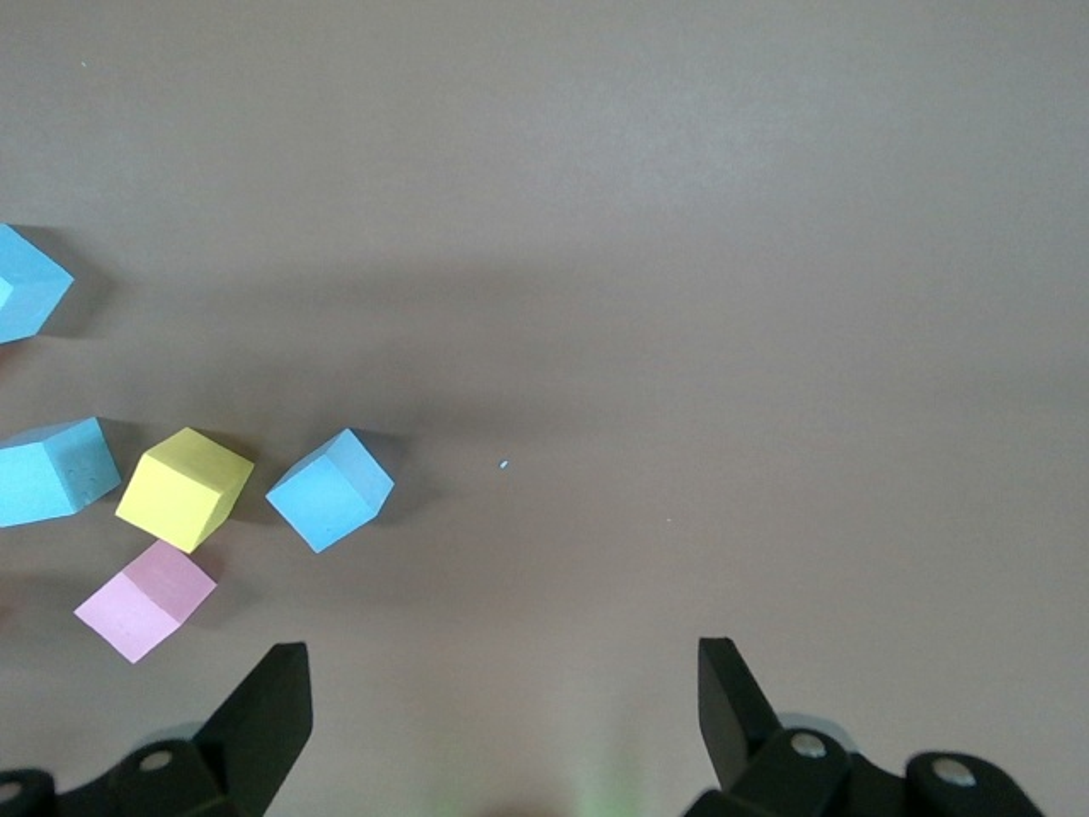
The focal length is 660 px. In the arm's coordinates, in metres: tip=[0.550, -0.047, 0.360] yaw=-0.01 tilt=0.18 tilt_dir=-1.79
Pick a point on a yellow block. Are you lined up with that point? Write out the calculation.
Yellow block: pixel (188, 484)
Spot straight below the gripper: (546, 353)
Offset right in the image ~ -0.265 m
Offset up in the image ~ -0.083 m
Image right, in the arm's axes = (cos(yaw), sin(yaw)) = (cos(-0.01), sin(-0.01)) = (1.000, -0.010)
Image up, in the arm's axes = (-sin(yaw), cos(yaw)) = (0.010, 1.000)
Move = offset right * image right + offset up * image up = -0.265 * (1.000, -0.010) + (-0.083) * (0.010, 1.000) = (-0.266, -0.080) m
Goal = tip + move = (0.550, -0.047) + (-0.266, -0.080) = (0.284, -0.127) m
Length of the move = sqrt((-0.266)**2 + (-0.080)**2) = 0.278 m
Lined up (within 0.02 m)? 0.278 >= 0.02, so no
